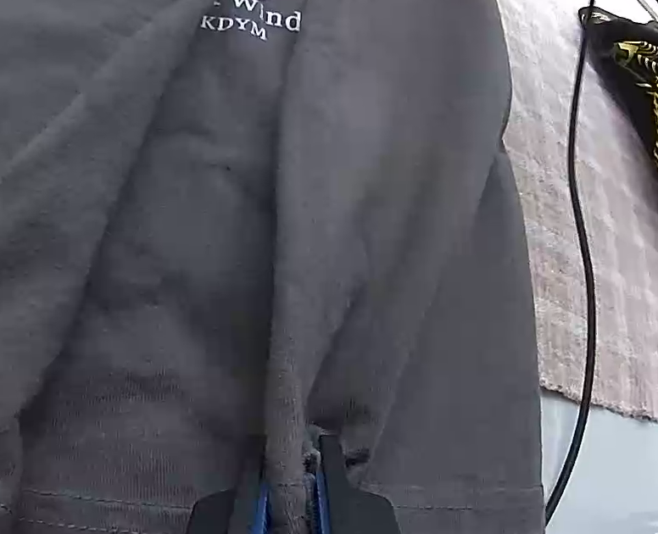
shallower of point (294, 73) and point (532, 242)	point (294, 73)
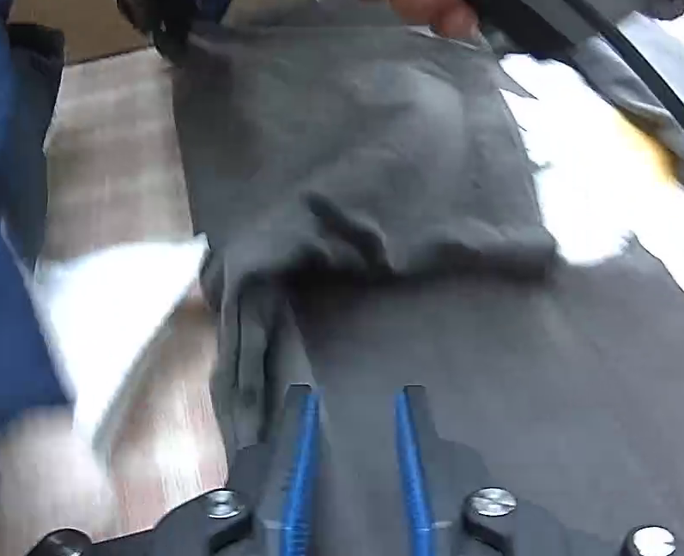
shallower of point (122, 84) and point (402, 311)	point (402, 311)
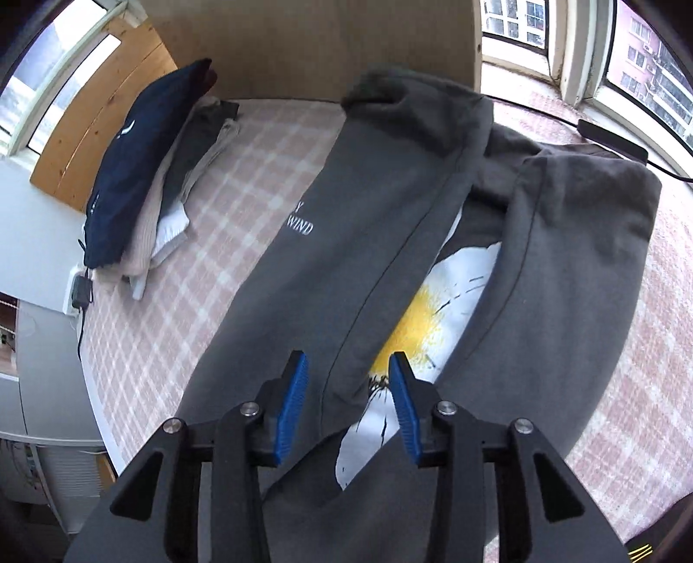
shallower of point (452, 422) and point (451, 123)	point (452, 422)
